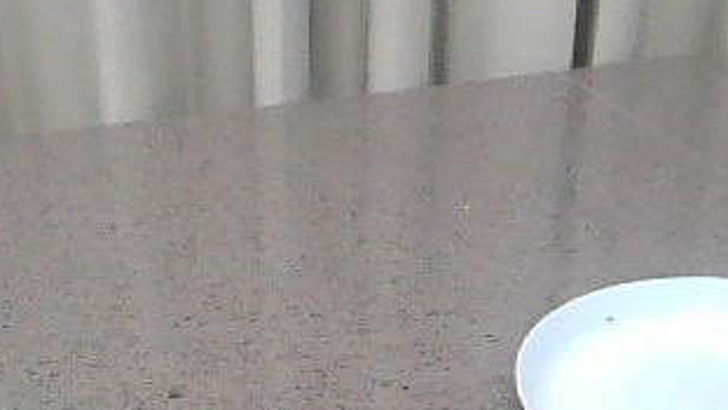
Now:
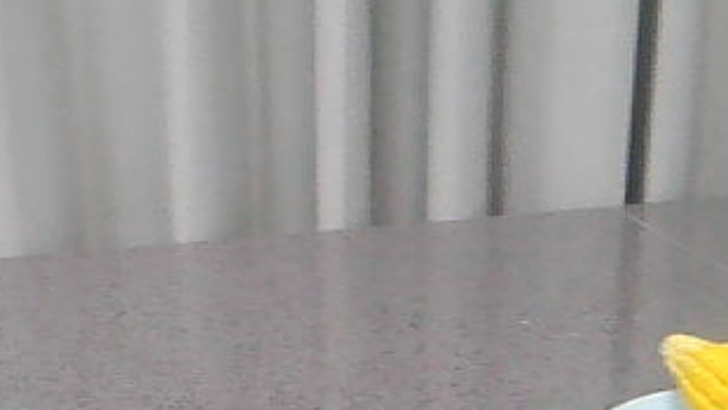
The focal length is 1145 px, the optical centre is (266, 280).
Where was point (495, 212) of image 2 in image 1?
[438, 80]
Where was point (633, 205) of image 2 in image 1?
[580, 68]
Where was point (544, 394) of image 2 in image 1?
[485, 288]
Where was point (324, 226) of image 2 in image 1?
[261, 102]
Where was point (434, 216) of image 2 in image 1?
[375, 87]
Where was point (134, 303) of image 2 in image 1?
[60, 196]
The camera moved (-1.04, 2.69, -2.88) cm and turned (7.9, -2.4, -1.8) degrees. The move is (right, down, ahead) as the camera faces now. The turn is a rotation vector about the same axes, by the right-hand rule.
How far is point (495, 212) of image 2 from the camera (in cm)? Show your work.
Match in image 1: (438, 80)
Lens distortion: small
With the camera's turn undone = (438, 80) rotated by (-7.9, 2.4, 1.8) degrees = (488, 245)
Disparity in y = 245 - 212 = 33 px
Pixels from centre = 245 - 280 = -35 px
Depth = (focal length · move down - pixels from centre · move ahead) / disparity = (1145 · 2.69 - (-35) · (-2.88)) / 33 = (3080.05 - 100.8) / 33 = 2979.25 / 33 = 90.3 cm
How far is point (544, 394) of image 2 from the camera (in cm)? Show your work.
Match in image 1: (485, 288)
Lens distortion: small
With the camera's turn undone = (485, 288) rotated by (-7.9, 2.4, 1.8) degrees = (535, 456)
Disparity in y = 456 - 394 = 62 px
Pixels from centre = 456 - 280 = 176 px
Depth = (focal length · move down - pixels from centre · move ahead) / disparity = (1145 · 2.69 - 176 · (-2.88)) / 62 = (3080.05 - (-506.88)) / 62 = 3586.93 / 62 = 57.9 cm
